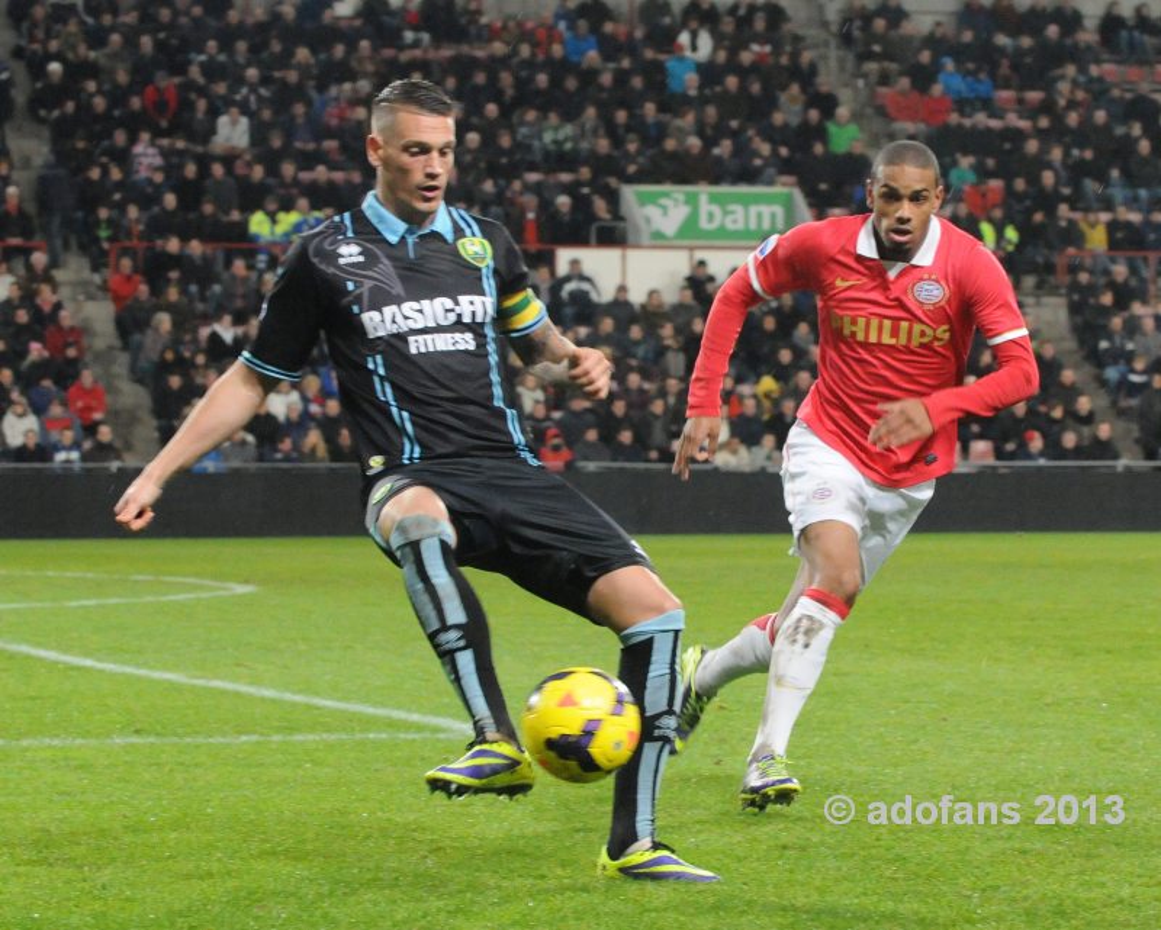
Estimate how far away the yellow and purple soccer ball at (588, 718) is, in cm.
521.9
